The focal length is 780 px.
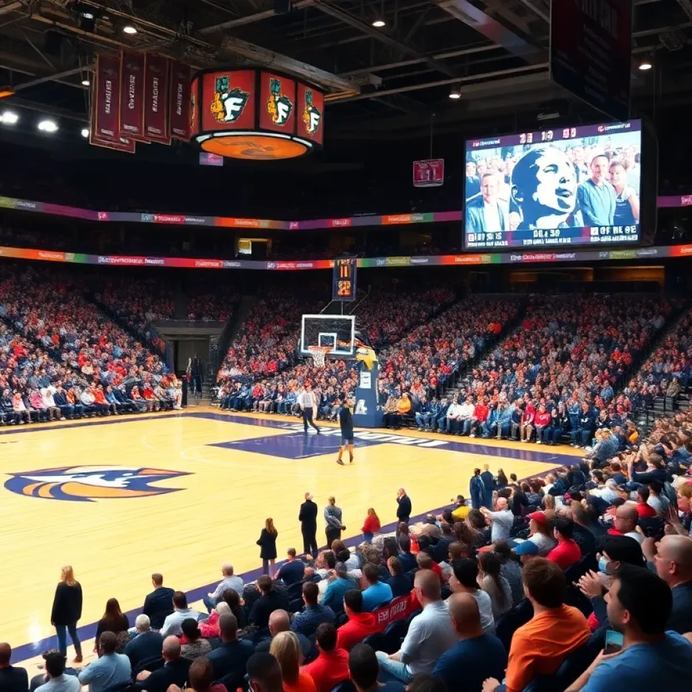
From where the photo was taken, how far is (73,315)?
32.7m

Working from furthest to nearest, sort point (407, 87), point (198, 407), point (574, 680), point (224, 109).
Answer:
point (198, 407) → point (407, 87) → point (224, 109) → point (574, 680)

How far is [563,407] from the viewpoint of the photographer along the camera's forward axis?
23.0 meters

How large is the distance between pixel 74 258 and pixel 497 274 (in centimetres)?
1891

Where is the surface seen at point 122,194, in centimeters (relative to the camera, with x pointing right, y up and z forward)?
(-1103, 746, 3859)

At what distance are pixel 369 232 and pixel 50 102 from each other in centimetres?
1571

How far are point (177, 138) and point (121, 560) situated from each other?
30.9ft

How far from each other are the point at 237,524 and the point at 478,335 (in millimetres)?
18648

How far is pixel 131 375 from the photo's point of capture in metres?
30.0

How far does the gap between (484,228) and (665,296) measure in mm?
12521

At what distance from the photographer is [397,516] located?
12438 millimetres

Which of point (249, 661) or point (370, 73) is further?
point (370, 73)

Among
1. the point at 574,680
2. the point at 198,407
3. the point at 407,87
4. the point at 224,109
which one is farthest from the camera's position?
the point at 198,407

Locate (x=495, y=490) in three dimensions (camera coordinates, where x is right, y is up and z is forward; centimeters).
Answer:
(246, -238, 1288)

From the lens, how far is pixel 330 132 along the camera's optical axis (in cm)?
3538

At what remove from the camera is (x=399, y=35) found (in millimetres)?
20438

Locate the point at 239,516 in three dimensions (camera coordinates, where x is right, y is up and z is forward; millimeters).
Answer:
(-1831, -2935, 13438)

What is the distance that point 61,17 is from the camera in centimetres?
1557

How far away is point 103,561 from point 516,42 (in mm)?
15461

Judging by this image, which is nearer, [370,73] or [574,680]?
[574,680]

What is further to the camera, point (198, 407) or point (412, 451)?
point (198, 407)

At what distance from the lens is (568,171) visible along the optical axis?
62.6 feet

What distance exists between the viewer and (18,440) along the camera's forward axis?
2148cm
